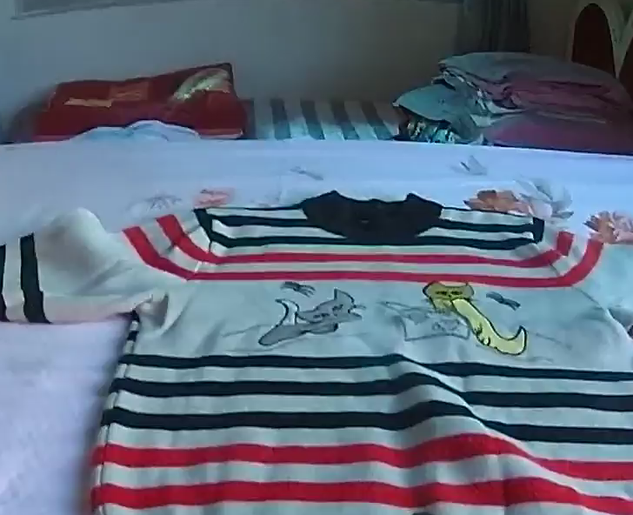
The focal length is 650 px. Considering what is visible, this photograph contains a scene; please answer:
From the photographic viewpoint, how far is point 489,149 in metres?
0.977

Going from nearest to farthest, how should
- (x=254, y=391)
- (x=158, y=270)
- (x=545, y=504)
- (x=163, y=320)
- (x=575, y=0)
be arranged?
1. (x=545, y=504)
2. (x=254, y=391)
3. (x=163, y=320)
4. (x=158, y=270)
5. (x=575, y=0)

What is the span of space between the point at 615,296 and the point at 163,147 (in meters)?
0.659

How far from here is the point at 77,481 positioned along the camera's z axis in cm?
38.0

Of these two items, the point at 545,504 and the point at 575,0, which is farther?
the point at 575,0

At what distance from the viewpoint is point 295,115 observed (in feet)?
6.847

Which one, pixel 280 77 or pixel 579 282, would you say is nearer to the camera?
pixel 579 282

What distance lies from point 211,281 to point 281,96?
179.4 cm

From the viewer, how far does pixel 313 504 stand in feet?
1.222

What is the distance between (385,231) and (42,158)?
0.532 m

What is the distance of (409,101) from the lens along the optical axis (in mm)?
1855

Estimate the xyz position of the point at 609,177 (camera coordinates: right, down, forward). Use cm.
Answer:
(44.7, -13.2, 90.2)

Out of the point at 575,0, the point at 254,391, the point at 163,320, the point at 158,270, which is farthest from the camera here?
the point at 575,0

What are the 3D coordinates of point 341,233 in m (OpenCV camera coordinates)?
(0.027, -0.026, 0.704)

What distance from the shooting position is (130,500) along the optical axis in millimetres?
363

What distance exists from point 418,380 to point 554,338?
5.94 inches

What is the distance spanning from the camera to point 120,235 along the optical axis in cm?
68.2

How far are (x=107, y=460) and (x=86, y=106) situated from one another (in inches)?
68.09

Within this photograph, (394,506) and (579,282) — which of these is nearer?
(394,506)

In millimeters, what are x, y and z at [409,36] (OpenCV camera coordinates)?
(360, -807, 2245)

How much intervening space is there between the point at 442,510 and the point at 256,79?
207.4 centimetres

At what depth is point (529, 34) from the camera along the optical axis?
2205 millimetres

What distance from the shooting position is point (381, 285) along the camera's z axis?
1.999 feet
